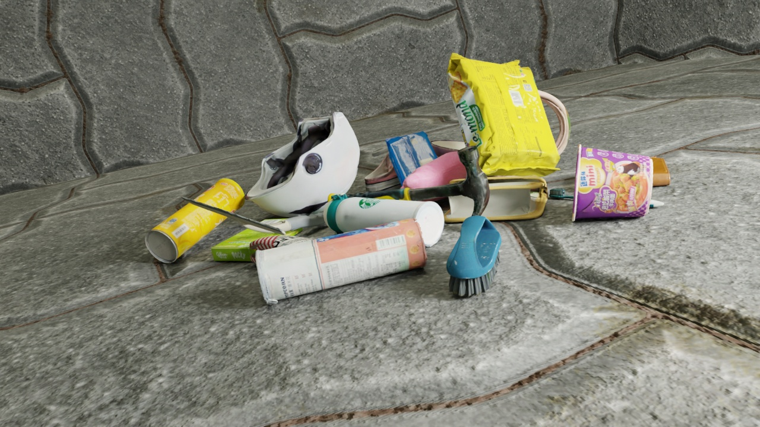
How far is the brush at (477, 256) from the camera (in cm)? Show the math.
Edges: (485, 217), (459, 297)
True size parallel to the image plane ≈ 10.2 cm
Apparent size = √((485 − 459)² + (297 − 217)²) = 84 px
Focal length ≈ 540 px
Depth = focal length × true size / apparent size = 540 × 10.2 / 84 = 65.6 cm
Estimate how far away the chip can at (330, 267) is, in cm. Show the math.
Edges: (258, 278), (424, 243)
True size parallel to the image plane ≈ 22.2 cm
Apparent size = √((424 − 258)² + (278 − 243)²) = 170 px
Depth = focal length × true size / apparent size = 540 × 22.2 / 170 = 70.5 cm
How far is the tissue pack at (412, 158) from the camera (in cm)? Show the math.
Edges: (387, 138), (405, 179)
True size parallel to the image plane ≈ 9.4 cm
Apparent size = √((405 − 387)² + (179 − 138)²) = 45 px
Depth = focal length × true size / apparent size = 540 × 9.4 / 45 = 112.8 cm
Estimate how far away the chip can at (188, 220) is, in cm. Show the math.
Edges: (151, 254), (239, 184)
True size parallel to the image plane ≈ 21.5 cm
Apparent size = √((239 − 151)² + (254 − 184)²) = 112 px
Depth = focal length × true size / apparent size = 540 × 21.5 / 112 = 103.7 cm
